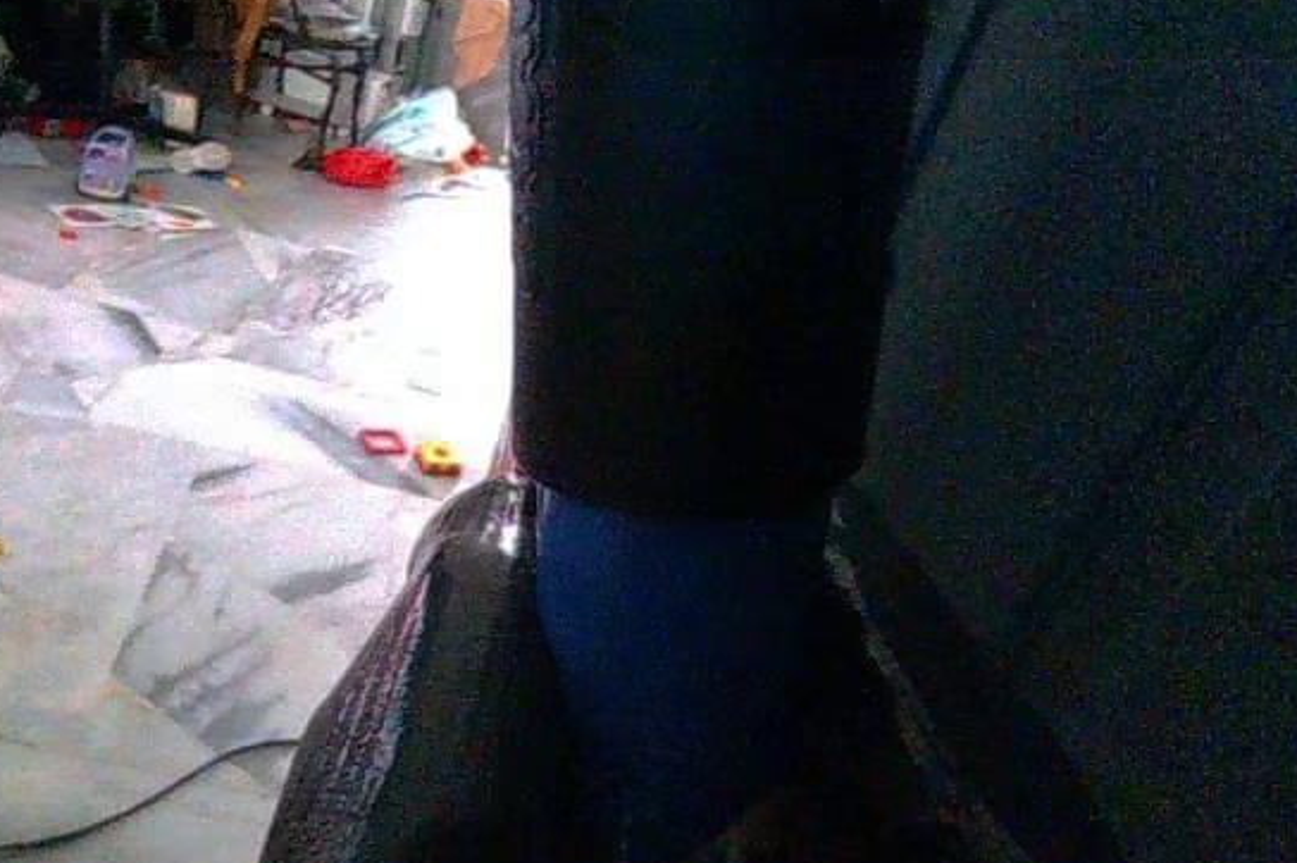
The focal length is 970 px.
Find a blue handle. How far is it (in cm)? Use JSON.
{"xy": [687, 649], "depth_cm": 6.4}
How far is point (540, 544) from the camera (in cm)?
6.7
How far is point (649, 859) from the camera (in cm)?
7.1
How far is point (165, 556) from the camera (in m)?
1.147
